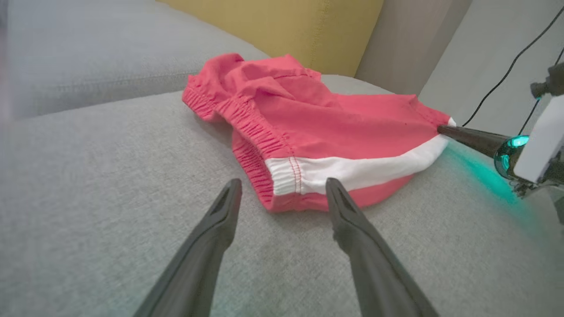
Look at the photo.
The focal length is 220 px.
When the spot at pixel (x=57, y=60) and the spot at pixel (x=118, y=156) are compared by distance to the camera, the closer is the spot at pixel (x=118, y=156).
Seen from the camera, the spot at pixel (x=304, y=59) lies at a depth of 24.1 in.
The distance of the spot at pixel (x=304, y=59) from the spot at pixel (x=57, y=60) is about 21.0 in.
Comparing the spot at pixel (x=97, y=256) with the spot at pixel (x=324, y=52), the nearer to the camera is the spot at pixel (x=97, y=256).
